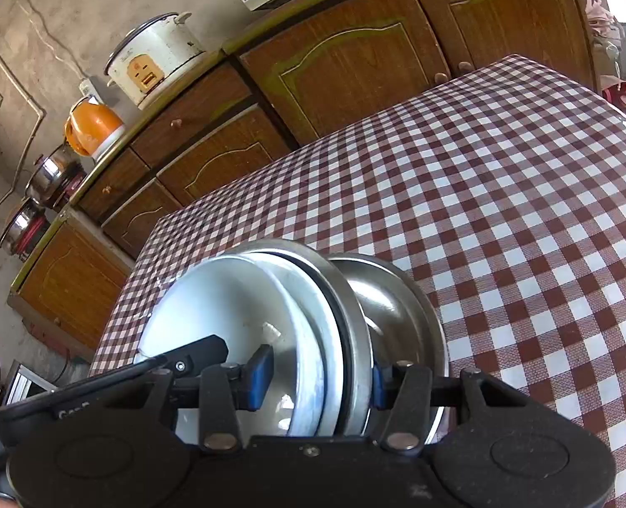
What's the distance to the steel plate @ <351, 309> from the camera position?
0.129m

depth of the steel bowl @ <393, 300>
0.216m

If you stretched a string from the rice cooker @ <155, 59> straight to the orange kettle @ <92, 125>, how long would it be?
0.363m

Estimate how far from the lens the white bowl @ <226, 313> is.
0.174m

